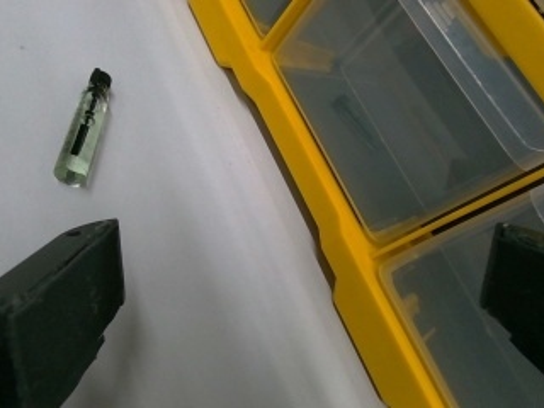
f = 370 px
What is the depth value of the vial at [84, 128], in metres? Approximately 0.133 metres.
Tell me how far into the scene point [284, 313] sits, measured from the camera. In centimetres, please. Approximately 15.6 centimetres.
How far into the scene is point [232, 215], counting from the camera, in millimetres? Approximately 165 millimetres.
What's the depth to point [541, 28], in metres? Approximately 0.115 metres.
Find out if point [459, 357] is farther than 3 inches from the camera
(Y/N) Y.
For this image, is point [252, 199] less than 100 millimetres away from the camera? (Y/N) N.
